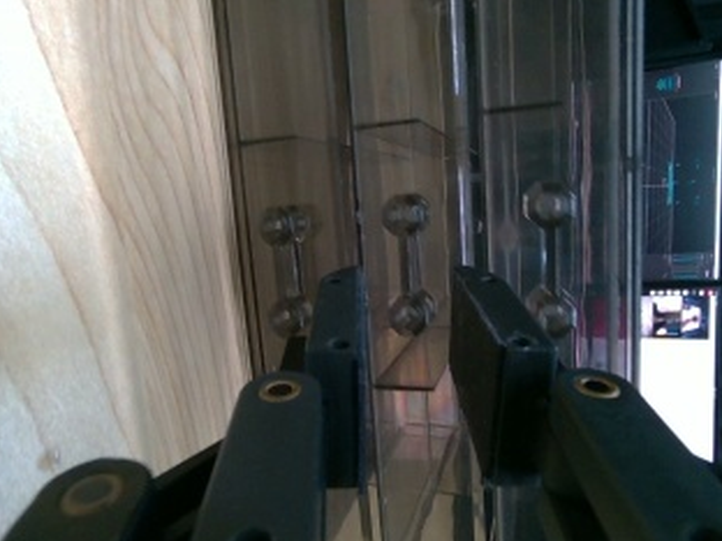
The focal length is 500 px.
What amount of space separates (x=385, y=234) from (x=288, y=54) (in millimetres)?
55

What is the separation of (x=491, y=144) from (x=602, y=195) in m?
0.03

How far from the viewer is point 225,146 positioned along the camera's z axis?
144mm

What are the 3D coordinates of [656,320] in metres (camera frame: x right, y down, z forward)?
(0.870, 0.147, 1.466)

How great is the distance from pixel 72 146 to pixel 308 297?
67 mm

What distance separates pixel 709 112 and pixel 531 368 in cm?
160.1

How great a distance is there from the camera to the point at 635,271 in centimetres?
11.7

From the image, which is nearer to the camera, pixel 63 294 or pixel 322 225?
pixel 63 294

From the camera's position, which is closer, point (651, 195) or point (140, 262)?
point (140, 262)

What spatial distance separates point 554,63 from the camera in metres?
0.12

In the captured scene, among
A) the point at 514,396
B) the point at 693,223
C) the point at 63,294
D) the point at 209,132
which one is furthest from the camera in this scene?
the point at 693,223

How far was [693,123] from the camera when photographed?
52.63 inches

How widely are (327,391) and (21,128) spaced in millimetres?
71

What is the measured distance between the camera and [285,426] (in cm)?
6.1

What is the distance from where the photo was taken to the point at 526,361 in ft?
0.24

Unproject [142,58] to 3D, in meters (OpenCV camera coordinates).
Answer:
(-0.050, -0.049, 0.115)

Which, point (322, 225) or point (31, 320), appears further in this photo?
point (322, 225)

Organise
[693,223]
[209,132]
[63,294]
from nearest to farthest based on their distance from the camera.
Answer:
[63,294] → [209,132] → [693,223]

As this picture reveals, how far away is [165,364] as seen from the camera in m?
0.12

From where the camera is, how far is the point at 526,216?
0.387ft

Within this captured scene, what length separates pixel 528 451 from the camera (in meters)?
0.07

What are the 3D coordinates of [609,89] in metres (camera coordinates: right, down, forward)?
(0.056, -0.041, 0.112)

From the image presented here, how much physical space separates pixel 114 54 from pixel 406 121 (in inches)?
2.67
